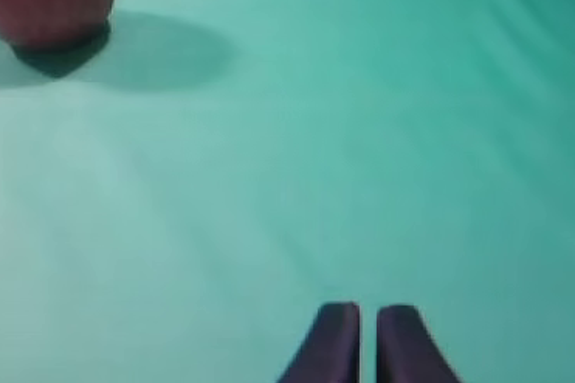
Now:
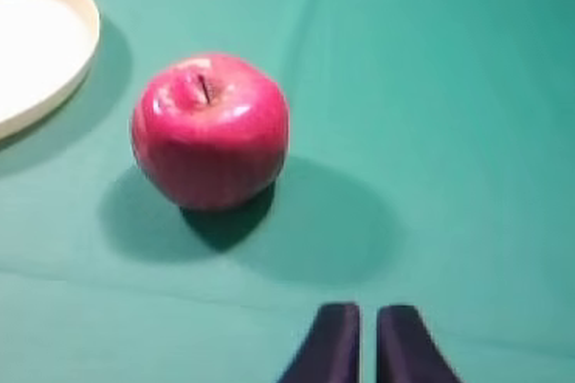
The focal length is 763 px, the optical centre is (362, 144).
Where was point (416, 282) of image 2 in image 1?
[250, 81]
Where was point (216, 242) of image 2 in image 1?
[51, 72]
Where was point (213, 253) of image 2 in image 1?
[47, 79]
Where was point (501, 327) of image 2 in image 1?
[330, 101]
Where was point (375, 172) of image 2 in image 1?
[208, 15]
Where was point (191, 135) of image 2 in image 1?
out of view
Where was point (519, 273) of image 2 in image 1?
[345, 67]
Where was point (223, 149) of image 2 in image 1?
out of view
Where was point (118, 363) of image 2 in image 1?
out of view
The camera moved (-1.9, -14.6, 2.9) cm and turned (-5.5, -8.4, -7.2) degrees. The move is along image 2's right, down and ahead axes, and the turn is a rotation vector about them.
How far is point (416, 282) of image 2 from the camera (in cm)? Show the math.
In image 1: (250, 81)
Lens distortion: small
With the camera's turn undone = (250, 81) rotated by (5.5, 8.4, 7.2) degrees = (375, 1)
Parallax in y = 1 − 282 = -281 px
Pixels from centre = 1 − 144 = -143 px
Depth = (focal length × move down − pixels from centre × move ahead) ÷ parallax = (763 × (-14.6) − (-143) × 2.9) ÷ (-281) = (-11139.8 − (-414.7)) ÷ (-281) = -10725.1 ÷ (-281) = 38.2 cm
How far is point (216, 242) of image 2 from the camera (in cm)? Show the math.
In image 1: (51, 72)
Lens distortion: small
With the camera's turn undone = (51, 72) rotated by (5.5, 8.4, 7.2) degrees = (186, -28)
Parallax in y = -28 − 242 = -270 px
Pixels from centre = -28 − 144 = -172 px
Depth = (focal length × move down − pixels from centre × move ahead) ÷ parallax = (763 × (-14.6) − (-172) × 2.9) ÷ (-270) = (-11139.8 − (-498.8)) ÷ (-270) = -10641 ÷ (-270) = 39.4 cm
